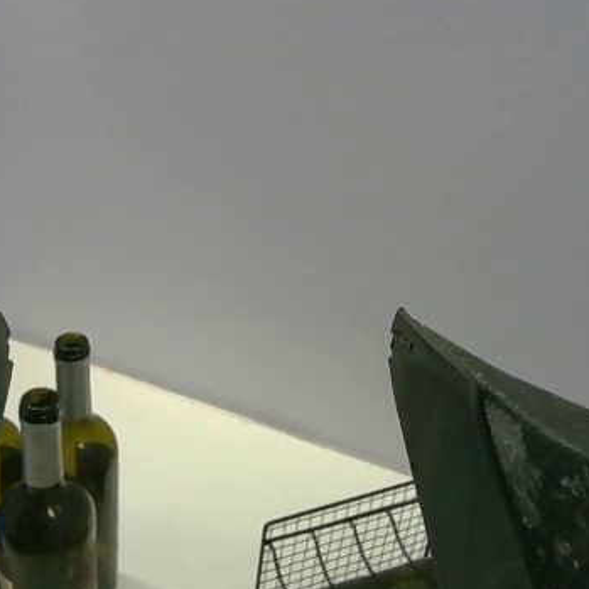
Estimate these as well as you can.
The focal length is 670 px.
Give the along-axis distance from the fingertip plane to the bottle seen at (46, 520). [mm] about 76 mm
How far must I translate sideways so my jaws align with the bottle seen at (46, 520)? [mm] left by 122 mm
